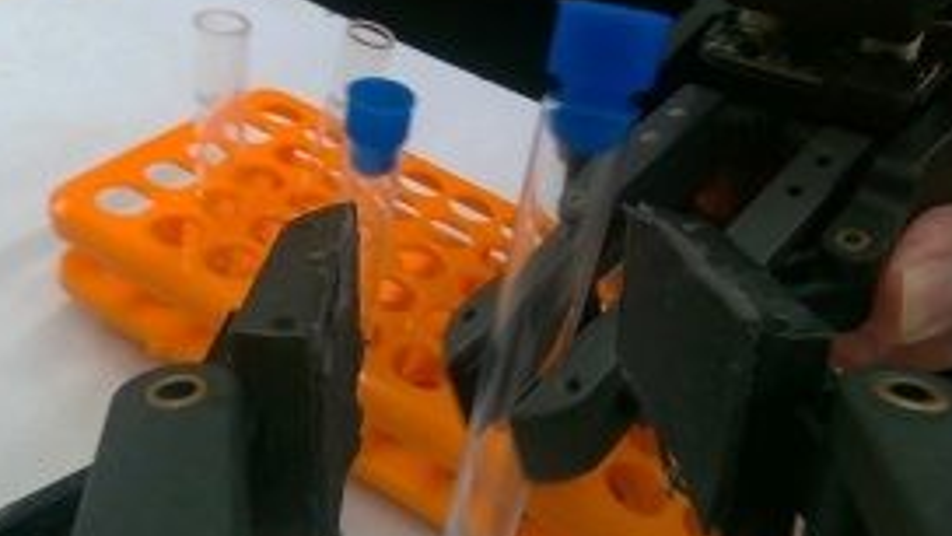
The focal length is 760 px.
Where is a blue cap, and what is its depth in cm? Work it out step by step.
Location: (376, 106)
Opposite edges: (381, 78), (381, 173)
Size in pixels = 173 - 78 = 95 px
True size ≈ 2.2 cm
Depth = focal length * true size / size in pixels = 760 * 2.2 / 95 = 17.6 cm
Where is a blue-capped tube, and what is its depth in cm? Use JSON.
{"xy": [610, 36], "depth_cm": 10.7}
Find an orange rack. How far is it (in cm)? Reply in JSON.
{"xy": [166, 239], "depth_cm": 25.0}
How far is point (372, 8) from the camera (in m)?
1.238
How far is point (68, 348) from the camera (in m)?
0.256
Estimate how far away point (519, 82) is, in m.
1.156
